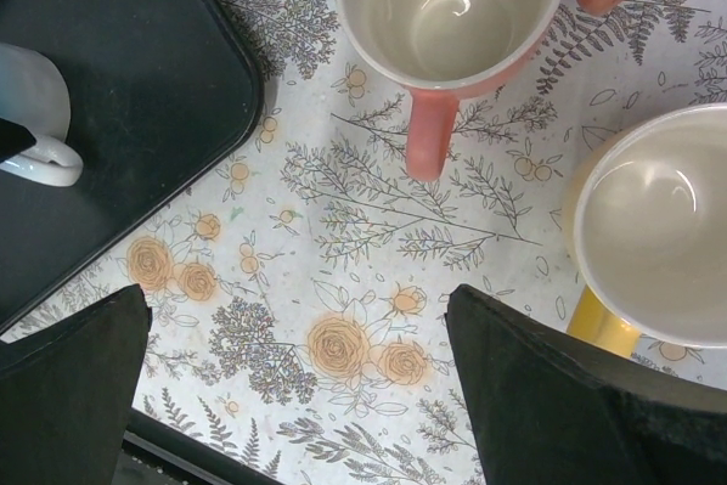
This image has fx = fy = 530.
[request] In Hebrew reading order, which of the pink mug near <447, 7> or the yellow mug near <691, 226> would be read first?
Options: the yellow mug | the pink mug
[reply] the yellow mug
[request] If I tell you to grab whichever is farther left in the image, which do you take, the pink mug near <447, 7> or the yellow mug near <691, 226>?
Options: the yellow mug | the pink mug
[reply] the pink mug
